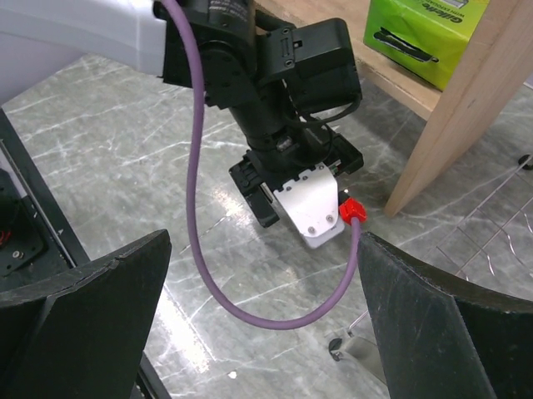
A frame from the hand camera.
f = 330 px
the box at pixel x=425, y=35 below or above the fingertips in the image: Above.
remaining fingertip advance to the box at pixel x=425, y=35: 181 mm.
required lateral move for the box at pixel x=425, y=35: Right.
